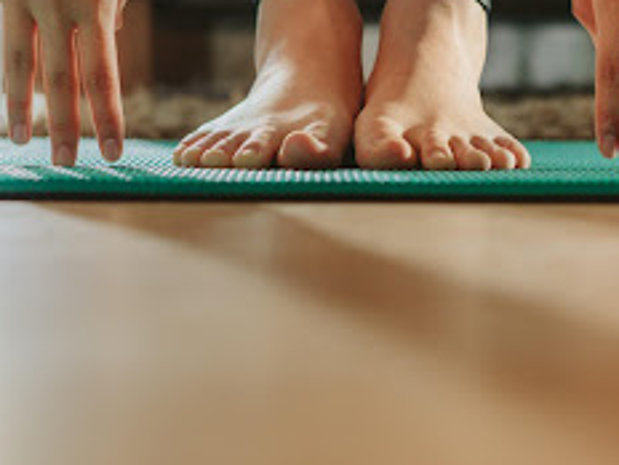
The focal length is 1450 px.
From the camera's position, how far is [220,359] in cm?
37

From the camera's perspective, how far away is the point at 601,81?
0.75m

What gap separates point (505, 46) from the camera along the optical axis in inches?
83.2

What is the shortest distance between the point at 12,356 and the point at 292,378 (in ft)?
0.24

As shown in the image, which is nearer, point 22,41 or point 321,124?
point 22,41

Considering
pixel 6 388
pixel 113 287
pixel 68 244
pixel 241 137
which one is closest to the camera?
pixel 6 388

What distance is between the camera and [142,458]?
11.0 inches

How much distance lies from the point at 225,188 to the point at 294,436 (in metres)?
0.46

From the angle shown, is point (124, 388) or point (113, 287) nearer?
point (124, 388)

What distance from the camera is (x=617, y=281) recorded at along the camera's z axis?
0.49 metres

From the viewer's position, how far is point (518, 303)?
1.47 feet

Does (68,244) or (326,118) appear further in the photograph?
(326,118)

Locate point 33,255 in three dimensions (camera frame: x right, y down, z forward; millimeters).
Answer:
(-104, 9, 554)

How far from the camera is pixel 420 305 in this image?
445mm

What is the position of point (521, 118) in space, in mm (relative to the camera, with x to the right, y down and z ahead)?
(191, -102, 1303)

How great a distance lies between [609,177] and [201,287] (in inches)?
14.4

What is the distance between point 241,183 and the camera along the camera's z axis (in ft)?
2.50

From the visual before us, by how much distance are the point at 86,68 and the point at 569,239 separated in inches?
10.2

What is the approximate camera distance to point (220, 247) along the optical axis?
58cm

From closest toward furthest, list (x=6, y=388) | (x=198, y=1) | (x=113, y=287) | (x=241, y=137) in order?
1. (x=6, y=388)
2. (x=113, y=287)
3. (x=241, y=137)
4. (x=198, y=1)

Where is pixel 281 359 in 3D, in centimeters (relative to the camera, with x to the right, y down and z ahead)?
(-1, 3, 37)

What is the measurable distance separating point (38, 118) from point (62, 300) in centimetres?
86

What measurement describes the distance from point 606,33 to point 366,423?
481 millimetres
